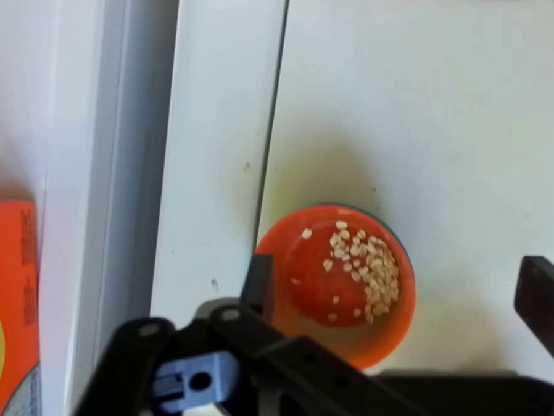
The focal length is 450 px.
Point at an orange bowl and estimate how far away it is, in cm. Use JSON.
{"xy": [322, 277], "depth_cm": 36.1}
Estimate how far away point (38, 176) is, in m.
0.394
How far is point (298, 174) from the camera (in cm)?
37.3
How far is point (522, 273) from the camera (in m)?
0.154
